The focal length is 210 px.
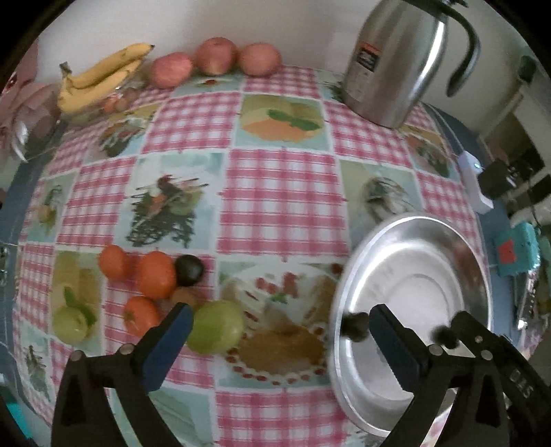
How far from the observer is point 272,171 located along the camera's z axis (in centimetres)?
21.7

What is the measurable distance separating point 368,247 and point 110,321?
0.259m

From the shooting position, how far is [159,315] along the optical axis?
0.158 m

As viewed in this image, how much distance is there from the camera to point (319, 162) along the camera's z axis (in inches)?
8.96

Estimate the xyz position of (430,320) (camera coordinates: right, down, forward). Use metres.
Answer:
(0.172, 0.089, 0.182)

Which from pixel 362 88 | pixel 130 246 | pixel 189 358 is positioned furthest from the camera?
pixel 362 88

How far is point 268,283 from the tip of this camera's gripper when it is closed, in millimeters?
52

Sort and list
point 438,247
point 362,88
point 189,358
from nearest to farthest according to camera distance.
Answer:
point 189,358 < point 438,247 < point 362,88

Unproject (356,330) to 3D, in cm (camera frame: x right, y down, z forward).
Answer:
(6.5, 7.4, 15.8)

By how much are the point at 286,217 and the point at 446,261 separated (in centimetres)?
20.4

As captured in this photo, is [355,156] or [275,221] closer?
[275,221]

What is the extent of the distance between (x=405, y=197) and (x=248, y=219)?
19.1cm

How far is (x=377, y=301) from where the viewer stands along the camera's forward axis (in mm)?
185

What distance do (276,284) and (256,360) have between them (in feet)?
0.232

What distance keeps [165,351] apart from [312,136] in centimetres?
26.0

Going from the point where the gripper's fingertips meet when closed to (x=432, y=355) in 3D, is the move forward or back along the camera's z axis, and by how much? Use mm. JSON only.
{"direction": "back", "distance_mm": 73}

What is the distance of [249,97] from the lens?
0.836ft

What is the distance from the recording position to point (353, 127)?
10.04 inches

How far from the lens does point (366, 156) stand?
0.239m

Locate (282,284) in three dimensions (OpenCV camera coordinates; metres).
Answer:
(0.003, 0.037, 0.183)

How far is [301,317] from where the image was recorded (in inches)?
6.91

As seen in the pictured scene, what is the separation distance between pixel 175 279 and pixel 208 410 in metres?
0.125

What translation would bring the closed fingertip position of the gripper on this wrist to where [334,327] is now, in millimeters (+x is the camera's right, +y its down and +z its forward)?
(41, 28, 13)

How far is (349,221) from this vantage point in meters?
0.208

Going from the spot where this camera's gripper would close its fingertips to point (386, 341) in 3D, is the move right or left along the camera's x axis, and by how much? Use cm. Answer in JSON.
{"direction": "right", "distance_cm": 5.1}

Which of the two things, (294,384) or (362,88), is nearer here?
(294,384)
